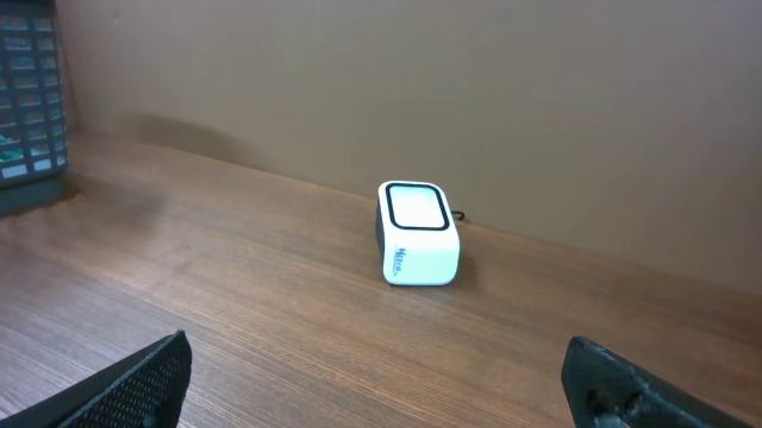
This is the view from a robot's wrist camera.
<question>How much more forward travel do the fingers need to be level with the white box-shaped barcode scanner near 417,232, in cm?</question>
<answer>32.7 centimetres ahead.</answer>
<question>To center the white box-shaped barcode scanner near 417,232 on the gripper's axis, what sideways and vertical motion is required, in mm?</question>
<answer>Move 44 millimetres right and 135 millimetres down.</answer>
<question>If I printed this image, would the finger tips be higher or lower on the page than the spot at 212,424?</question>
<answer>The finger tips are higher in the image.</answer>
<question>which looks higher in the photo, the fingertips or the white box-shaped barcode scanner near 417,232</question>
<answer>In the photo, the white box-shaped barcode scanner near 417,232 appears higher than the fingertips.</answer>
